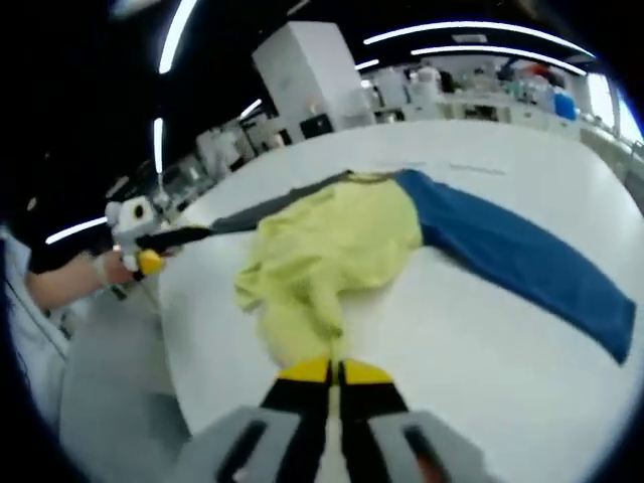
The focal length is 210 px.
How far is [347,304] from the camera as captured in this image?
0.199 metres

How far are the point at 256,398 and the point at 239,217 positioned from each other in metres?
0.476

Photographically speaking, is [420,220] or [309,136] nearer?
[420,220]

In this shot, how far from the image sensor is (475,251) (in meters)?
0.184

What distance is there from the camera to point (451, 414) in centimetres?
9.5

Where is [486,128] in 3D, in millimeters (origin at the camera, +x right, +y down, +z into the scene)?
(560, -471, 493)

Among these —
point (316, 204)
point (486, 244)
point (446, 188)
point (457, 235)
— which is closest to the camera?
point (486, 244)

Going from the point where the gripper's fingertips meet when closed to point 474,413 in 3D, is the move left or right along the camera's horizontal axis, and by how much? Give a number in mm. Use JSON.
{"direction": "right", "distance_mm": 85}

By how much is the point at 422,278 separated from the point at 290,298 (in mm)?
130

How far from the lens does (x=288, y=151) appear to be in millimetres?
1187

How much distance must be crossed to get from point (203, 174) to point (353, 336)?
19.631ft

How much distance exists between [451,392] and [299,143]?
156.8 centimetres

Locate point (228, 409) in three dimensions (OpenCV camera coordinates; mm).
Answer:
(-98, 145, 148)

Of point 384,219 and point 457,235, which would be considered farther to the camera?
point 384,219

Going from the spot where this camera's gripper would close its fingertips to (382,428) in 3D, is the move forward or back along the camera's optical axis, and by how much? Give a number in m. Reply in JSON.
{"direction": "back", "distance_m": 0.076}

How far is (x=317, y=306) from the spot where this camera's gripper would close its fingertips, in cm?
5.1

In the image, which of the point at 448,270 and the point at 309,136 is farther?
the point at 309,136

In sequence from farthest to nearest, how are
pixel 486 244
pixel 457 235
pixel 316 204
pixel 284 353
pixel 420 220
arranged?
pixel 316 204 > pixel 420 220 > pixel 457 235 > pixel 486 244 > pixel 284 353

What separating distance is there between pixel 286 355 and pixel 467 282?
0.572 ft

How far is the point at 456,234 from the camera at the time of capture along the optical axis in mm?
208

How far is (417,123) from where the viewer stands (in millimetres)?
747

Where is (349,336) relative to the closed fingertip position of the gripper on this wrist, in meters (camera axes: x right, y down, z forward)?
(0.005, 0.011, 0.044)

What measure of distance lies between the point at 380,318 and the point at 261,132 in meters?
5.851

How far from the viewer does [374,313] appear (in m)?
0.183

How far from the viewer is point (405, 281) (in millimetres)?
196

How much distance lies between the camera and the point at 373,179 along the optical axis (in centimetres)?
38.0

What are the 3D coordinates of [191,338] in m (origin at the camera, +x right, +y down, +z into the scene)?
(-0.201, 0.115, 0.241)
